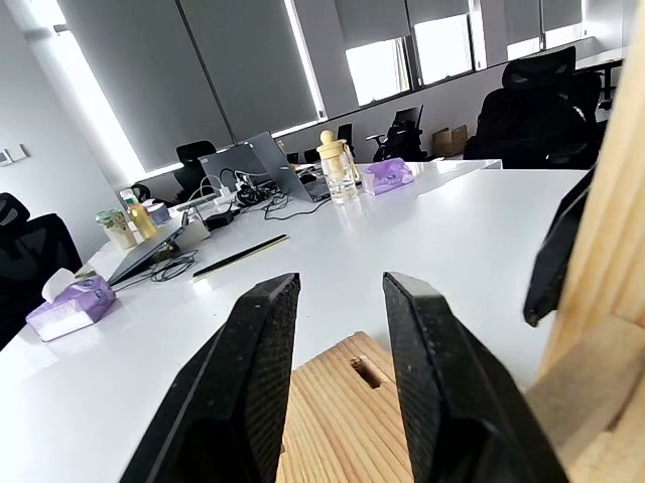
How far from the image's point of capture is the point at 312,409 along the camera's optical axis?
22.9 centimetres

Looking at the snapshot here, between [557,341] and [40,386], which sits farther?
[40,386]

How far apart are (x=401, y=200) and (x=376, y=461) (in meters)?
0.595

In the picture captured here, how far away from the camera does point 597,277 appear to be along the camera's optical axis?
0.086 metres

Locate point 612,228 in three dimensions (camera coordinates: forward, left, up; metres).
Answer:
(0.079, -0.072, 0.009)

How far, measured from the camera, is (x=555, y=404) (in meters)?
0.074

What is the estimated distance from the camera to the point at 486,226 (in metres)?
0.462

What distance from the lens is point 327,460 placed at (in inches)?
7.55

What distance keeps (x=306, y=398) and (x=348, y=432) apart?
4.6 centimetres

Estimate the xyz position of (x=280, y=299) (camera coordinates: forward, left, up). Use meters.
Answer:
(0.081, 0.014, -0.010)

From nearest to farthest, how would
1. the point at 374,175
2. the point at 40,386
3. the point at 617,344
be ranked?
the point at 617,344
the point at 40,386
the point at 374,175

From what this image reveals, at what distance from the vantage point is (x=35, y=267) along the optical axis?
138.5 centimetres

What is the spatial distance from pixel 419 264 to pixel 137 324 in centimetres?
47.1

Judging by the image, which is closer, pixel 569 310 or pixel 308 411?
pixel 569 310

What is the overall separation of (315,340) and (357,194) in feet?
1.986

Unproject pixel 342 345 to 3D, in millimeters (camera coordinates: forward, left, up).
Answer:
(281, -8, -77)

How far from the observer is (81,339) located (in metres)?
0.530

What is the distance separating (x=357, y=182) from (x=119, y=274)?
2.295 feet

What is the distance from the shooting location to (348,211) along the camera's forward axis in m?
0.751

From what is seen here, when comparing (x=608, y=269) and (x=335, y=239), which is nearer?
(x=608, y=269)

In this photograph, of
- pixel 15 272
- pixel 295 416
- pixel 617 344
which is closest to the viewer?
pixel 617 344

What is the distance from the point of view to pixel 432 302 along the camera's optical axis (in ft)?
0.244

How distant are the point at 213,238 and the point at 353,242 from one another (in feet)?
1.712
